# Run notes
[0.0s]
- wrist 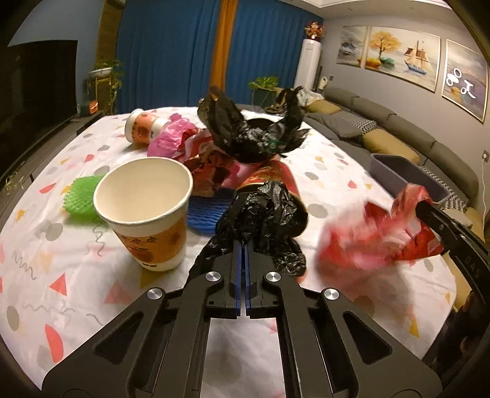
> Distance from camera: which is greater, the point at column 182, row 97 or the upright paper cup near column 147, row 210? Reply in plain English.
Out of the point at column 182, row 97 and the upright paper cup near column 147, row 210, the one further from the camera is the point at column 182, row 97.
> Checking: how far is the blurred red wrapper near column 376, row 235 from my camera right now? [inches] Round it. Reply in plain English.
The depth at the blurred red wrapper near column 376, row 235 is 5 inches.
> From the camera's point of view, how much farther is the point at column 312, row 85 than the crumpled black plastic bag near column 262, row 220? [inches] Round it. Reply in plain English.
Taking the crumpled black plastic bag near column 262, row 220 as the reference, the point at column 312, row 85 is farther away by 108 inches.
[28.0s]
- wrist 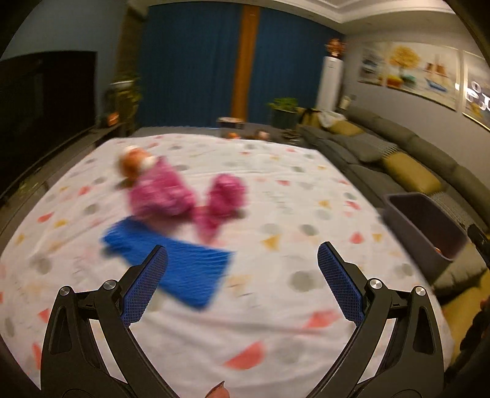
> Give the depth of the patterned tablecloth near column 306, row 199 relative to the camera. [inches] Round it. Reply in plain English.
The z-distance from the camera to the patterned tablecloth near column 306, row 199 is 14 inches.
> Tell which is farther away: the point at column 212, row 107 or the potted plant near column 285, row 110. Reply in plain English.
Of the pair the point at column 212, row 107 and the potted plant near column 285, row 110, the one farther out is the point at column 212, row 107.
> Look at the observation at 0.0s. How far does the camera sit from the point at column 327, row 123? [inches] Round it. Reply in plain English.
Looking through the camera, the point at column 327, row 123 is about 73 inches away.
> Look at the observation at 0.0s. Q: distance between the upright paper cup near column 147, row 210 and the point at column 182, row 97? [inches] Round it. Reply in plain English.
The segment joining the upright paper cup near column 147, row 210 and the point at column 182, row 97 has a length of 130 inches.
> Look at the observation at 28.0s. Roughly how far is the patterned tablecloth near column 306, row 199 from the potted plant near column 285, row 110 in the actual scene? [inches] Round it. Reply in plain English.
The distance of the patterned tablecloth near column 306, row 199 from the potted plant near column 285, row 110 is about 45 inches.
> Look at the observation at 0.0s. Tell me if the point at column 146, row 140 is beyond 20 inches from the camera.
No
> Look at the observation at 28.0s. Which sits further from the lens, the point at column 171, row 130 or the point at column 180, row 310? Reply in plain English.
Out of the point at column 180, row 310 and the point at column 171, row 130, the one further from the camera is the point at column 171, row 130.
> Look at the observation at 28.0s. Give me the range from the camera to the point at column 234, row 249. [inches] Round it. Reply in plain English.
The point at column 234, row 249 is at a depth of 9 inches.
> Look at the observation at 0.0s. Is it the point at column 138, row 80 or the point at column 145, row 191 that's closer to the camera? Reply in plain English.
Looking at the point at column 138, row 80 and the point at column 145, row 191, what sits nearer the lens is the point at column 145, row 191.
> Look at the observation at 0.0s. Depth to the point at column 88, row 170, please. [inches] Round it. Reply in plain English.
The range from the camera to the point at column 88, row 170 is 10 inches.
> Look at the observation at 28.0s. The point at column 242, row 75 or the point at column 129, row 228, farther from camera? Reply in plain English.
Measured from the camera, the farther of the point at column 242, row 75 and the point at column 129, row 228 is the point at column 242, row 75.
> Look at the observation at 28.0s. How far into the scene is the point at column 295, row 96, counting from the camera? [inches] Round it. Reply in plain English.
In camera coordinates, the point at column 295, row 96 has a depth of 118 inches.
